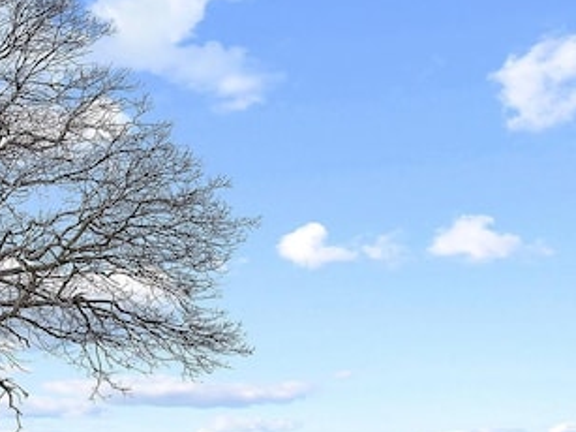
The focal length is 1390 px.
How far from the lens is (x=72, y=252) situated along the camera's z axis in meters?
35.6

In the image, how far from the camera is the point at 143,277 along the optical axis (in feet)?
119

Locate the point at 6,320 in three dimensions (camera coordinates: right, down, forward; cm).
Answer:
(-744, 275, 3644)

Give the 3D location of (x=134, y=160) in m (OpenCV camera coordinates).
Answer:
(-4.03, -1.45, 36.27)

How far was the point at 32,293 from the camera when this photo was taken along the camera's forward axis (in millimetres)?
35412

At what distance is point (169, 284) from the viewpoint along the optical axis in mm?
36358

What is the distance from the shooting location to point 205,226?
36652 millimetres

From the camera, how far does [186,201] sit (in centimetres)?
3656

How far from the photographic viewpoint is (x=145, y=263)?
3617 cm

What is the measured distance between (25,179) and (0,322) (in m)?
3.93

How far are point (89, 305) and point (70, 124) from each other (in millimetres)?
4779

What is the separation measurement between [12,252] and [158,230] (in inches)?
151

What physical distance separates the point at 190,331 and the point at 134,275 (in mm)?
2147

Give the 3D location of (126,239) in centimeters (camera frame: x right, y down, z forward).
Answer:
(-420, 61, 3598)

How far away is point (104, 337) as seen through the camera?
36.4 metres

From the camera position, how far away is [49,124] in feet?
119
